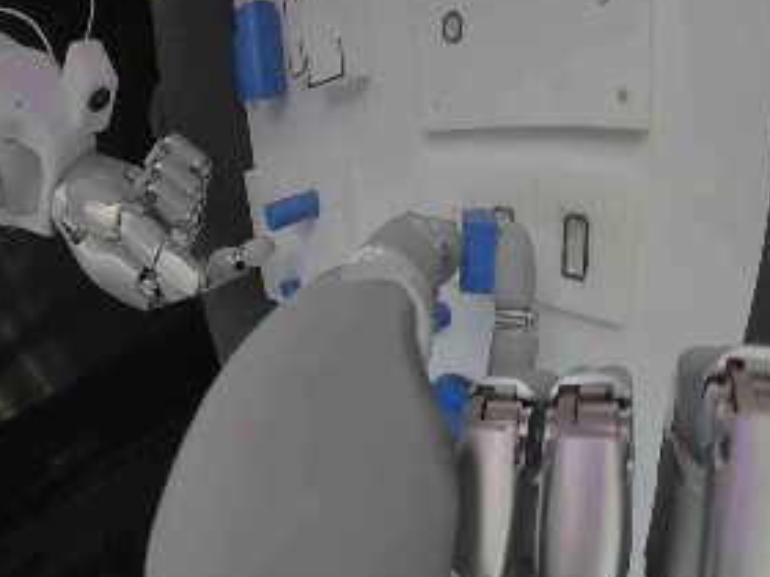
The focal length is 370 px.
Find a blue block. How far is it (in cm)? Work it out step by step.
Location: (257, 42)
Endpoints: (253, 4), (263, 97)
Size in pixels = sqrt((263 - 253)^2 + (97 - 4)^2) = 94 px
True size: about 6.0 cm
Distance = focal length * true size / size in pixels = 370 * 6.0 / 94 = 23.6 cm
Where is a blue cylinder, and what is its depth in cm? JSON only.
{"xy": [290, 210], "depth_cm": 23.4}
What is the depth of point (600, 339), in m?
0.167
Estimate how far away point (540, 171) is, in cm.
15.1
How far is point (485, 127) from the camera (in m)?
0.161
